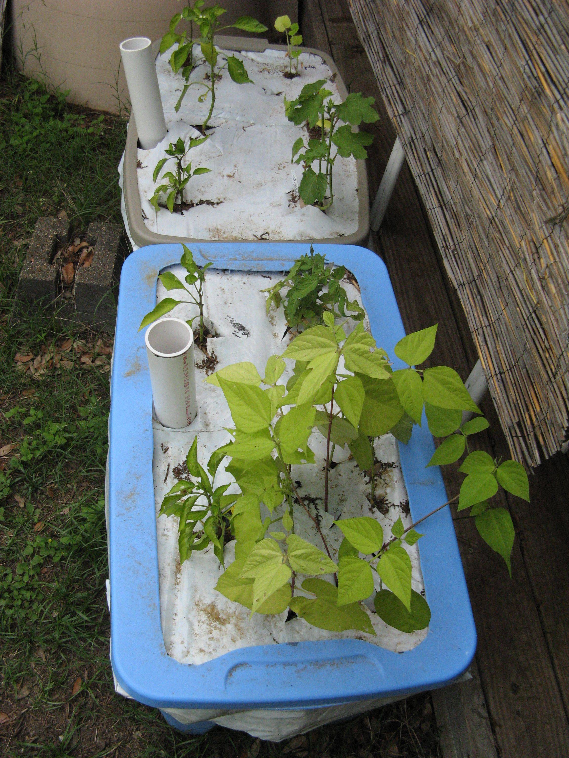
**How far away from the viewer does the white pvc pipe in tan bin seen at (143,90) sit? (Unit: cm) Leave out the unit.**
151

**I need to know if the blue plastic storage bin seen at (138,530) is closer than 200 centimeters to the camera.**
yes

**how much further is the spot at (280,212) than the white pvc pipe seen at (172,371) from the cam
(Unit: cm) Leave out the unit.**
46

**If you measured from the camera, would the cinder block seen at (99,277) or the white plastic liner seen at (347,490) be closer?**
white plastic liner

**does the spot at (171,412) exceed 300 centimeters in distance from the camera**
no

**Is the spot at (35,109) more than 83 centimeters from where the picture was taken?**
yes

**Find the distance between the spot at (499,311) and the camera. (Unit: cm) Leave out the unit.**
106

